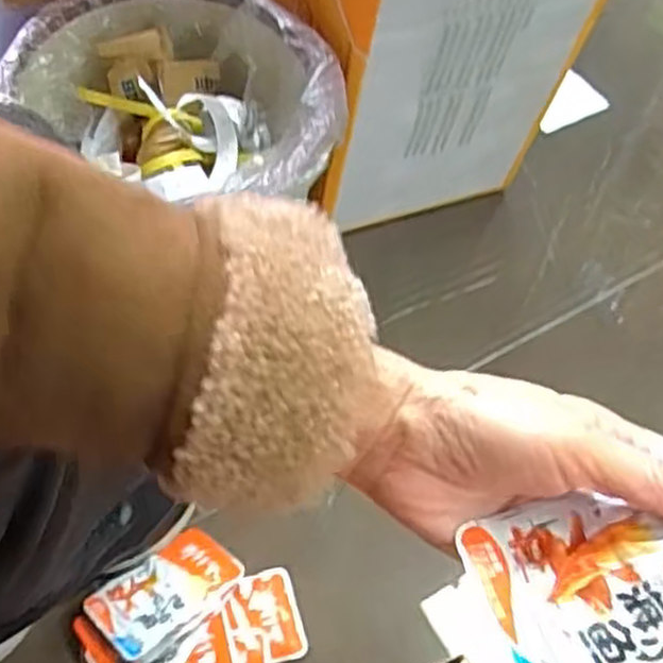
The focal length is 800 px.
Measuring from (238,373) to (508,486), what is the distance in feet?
0.346

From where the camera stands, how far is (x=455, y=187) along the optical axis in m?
0.885

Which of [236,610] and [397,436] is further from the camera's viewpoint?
[236,610]

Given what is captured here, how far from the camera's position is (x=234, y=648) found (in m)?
0.692

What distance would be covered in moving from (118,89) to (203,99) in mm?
81

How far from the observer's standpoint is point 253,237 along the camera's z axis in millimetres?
292

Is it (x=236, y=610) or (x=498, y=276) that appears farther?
(x=498, y=276)

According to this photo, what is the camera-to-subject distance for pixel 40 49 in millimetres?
629

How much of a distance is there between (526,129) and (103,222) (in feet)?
2.136

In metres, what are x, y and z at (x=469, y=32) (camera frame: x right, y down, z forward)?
(0.114, -0.252, 0.671)

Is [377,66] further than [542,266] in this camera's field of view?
No

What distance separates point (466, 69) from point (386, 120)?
84mm

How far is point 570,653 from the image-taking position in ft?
0.985

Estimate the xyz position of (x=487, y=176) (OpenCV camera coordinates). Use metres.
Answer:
(0.165, -0.171, 0.890)

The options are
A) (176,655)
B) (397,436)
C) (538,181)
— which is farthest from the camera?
(538,181)

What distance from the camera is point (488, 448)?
30.3 cm

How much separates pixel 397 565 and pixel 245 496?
0.480 meters

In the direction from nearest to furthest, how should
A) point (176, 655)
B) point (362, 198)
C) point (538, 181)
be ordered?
point (176, 655) < point (362, 198) < point (538, 181)

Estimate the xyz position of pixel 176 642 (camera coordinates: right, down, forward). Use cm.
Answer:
(-12.7, 24.4, 66.9)

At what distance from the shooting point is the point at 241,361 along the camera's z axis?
27.5cm

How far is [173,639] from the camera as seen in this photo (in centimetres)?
66.2

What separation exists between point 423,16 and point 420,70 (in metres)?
0.068

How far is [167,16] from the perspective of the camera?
0.701 metres
